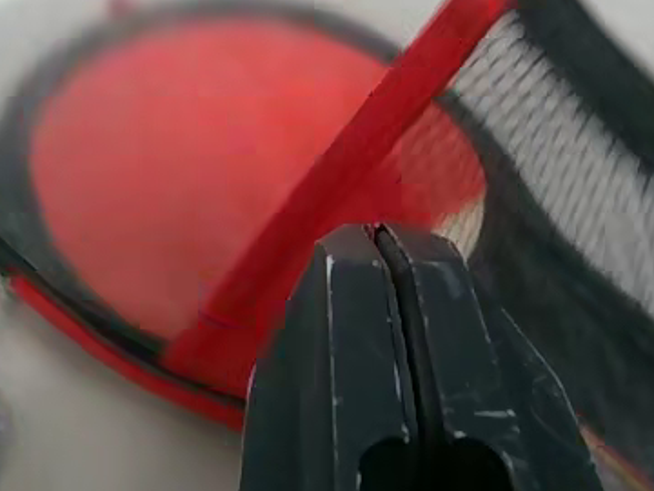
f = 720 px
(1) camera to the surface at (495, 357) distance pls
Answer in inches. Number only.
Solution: 2.7
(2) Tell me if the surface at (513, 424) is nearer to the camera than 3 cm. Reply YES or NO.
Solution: NO
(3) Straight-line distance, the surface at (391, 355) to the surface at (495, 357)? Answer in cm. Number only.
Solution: 1.0
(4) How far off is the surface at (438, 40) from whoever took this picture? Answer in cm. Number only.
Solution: 11.4
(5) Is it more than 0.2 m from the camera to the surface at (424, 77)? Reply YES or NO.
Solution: NO
